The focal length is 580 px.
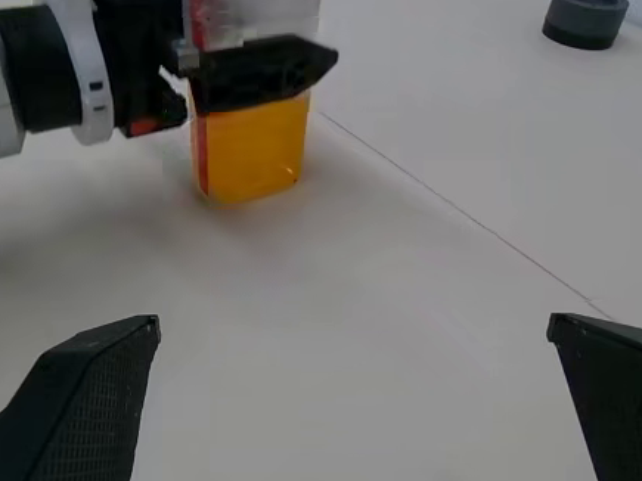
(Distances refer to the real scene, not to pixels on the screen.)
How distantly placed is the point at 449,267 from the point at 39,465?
250mm

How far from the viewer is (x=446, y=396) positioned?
22.7 cm

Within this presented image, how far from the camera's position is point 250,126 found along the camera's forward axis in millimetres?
294

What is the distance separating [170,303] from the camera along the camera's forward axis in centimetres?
25.1

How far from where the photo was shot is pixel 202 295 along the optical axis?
25.7cm

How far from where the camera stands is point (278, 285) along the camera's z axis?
26.7cm

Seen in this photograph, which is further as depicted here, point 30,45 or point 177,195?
point 177,195

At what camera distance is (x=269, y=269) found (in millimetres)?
275

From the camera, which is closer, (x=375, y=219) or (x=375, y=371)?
(x=375, y=371)

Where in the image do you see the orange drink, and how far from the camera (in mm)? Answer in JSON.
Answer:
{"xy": [253, 145], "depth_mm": 302}

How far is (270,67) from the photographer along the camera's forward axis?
10.77 inches

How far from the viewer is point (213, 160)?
11.71 inches

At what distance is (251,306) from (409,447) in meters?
0.092

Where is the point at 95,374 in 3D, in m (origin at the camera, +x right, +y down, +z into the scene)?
(-0.029, 0.017, 0.073)

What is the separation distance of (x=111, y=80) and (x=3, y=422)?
21.2 centimetres

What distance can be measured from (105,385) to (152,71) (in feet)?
0.687

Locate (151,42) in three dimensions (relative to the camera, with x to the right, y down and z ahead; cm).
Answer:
(-7.2, -8.5, 25.1)
